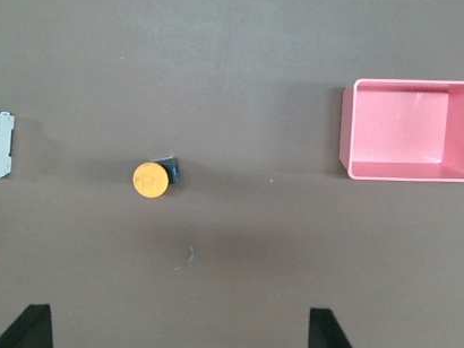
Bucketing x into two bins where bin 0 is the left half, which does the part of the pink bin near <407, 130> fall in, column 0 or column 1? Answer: column 1
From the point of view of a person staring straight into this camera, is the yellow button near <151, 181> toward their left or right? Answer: right
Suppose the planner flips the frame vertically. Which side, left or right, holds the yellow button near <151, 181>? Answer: left
